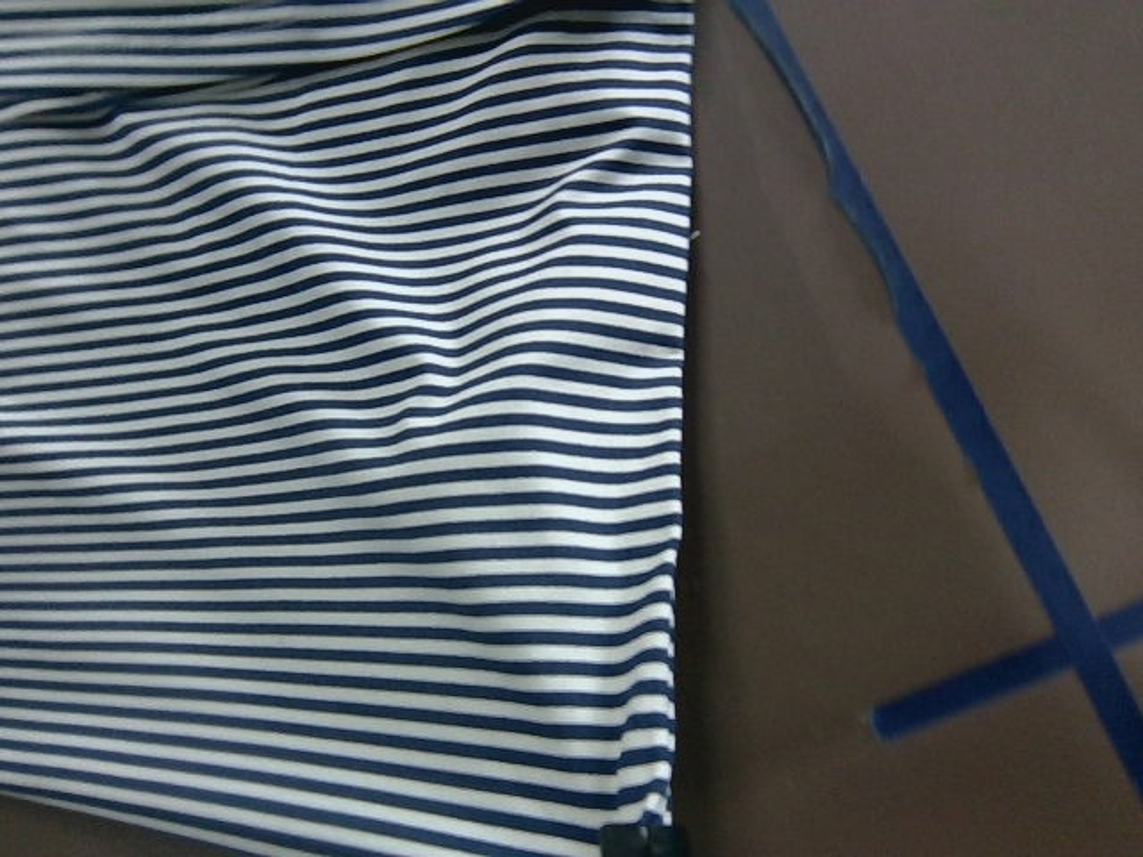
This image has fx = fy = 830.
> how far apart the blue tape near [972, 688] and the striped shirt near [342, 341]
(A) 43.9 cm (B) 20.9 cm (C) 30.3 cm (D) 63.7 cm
B
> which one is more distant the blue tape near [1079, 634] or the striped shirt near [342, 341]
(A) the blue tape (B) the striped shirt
B
